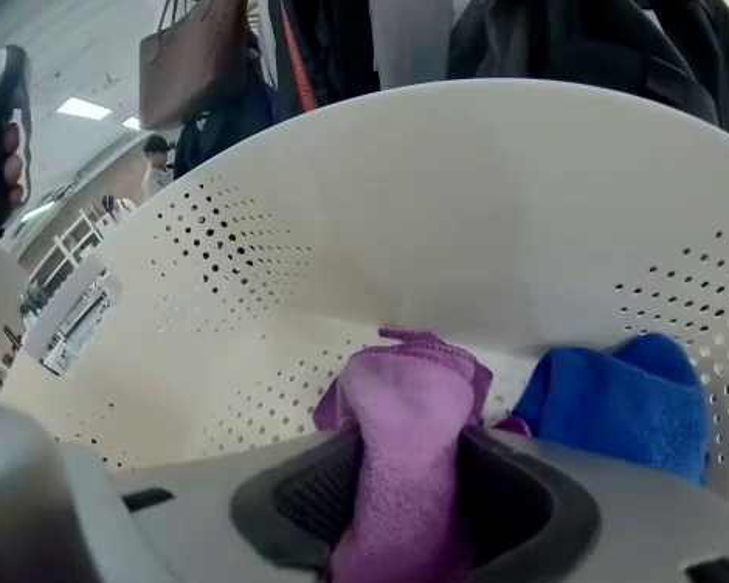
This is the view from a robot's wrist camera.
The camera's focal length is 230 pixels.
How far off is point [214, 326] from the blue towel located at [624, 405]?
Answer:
~25.9 cm.
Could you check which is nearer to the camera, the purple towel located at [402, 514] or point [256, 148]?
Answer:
The purple towel located at [402, 514].
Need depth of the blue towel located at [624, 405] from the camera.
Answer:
~5.2 cm.
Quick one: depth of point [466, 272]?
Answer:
~10.0 cm.
